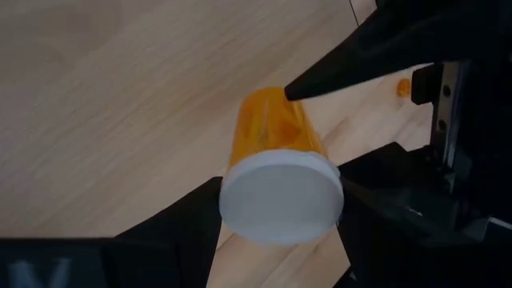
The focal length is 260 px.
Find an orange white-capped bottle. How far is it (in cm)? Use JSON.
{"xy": [282, 201], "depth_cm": 8.9}
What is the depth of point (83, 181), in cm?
16.5
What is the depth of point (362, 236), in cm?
8.2
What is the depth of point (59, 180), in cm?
15.8
